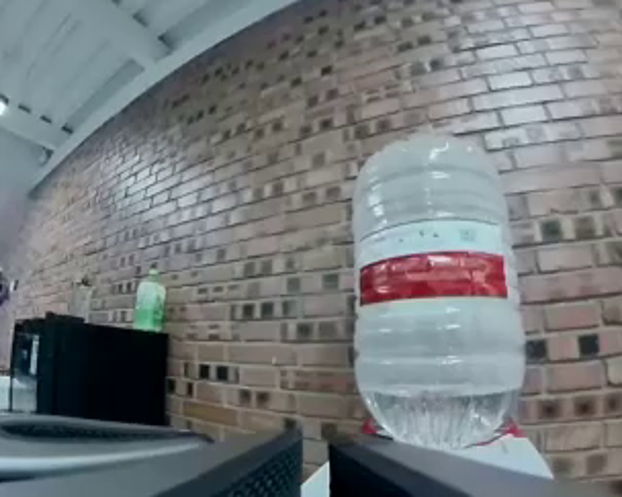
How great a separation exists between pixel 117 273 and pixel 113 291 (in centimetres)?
8.2

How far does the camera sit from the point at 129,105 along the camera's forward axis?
168.3 centimetres

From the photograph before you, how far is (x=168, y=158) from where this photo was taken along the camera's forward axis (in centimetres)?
125.0

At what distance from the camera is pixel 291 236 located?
2.738 ft

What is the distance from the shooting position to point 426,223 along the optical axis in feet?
1.22

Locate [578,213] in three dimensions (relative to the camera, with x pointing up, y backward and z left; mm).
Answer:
(86, -527, -555)

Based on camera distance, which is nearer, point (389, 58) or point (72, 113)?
point (389, 58)

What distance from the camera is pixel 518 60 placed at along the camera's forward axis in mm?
674

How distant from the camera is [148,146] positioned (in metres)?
1.38

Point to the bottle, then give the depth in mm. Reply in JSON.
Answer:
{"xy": [436, 283], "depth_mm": 345}

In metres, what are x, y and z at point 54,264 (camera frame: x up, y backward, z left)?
(-0.069, -1.661, 1.650)

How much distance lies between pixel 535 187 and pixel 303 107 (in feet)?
2.30

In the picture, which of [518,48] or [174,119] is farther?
[174,119]

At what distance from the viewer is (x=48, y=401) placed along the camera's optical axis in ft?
1.88

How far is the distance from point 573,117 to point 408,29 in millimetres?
567

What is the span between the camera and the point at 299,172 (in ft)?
2.90

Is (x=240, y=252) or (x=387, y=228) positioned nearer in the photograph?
(x=387, y=228)

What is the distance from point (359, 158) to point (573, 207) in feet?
1.72
